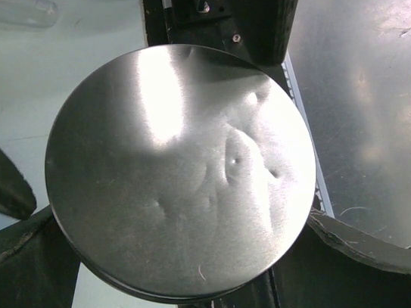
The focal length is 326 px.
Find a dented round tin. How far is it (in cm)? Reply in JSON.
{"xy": [181, 176], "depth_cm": 9.4}
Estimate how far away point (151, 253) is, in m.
0.09
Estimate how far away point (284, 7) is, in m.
0.09
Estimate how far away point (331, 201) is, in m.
0.31
